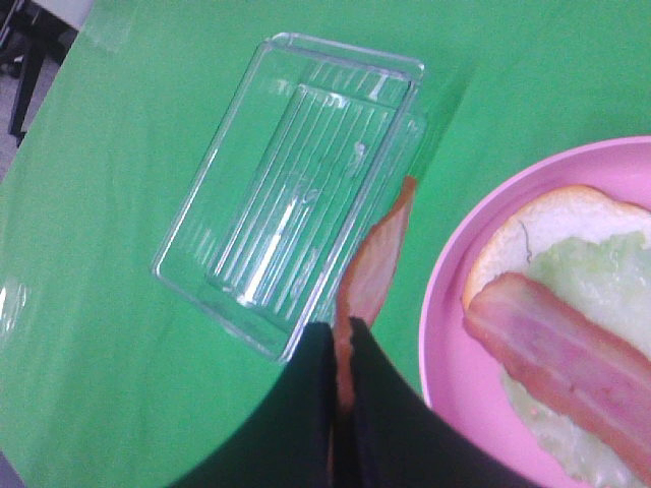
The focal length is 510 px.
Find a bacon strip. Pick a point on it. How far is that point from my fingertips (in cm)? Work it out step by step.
Where the fingertips would meet: at (326, 358), depth ~ 12.0 cm
Bacon strip: at (582, 370), depth ~ 23.6 cm
Ahead = object depth - fingertip depth = 23.6 - 12.0 = 11.6 cm
Right of the fingertips ~ 11.8 cm
Down from the fingertips ~ 3.5 cm
Distance = sqrt(ahead**2 + right**2 + down**2) = sqrt(11.6**2 + 11.8**2 + 3.5**2) = 16.9 cm
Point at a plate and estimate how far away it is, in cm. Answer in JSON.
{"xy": [460, 375], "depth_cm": 27.4}
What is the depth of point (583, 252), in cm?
25.5
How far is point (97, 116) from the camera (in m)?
0.517
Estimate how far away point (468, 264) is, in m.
0.284
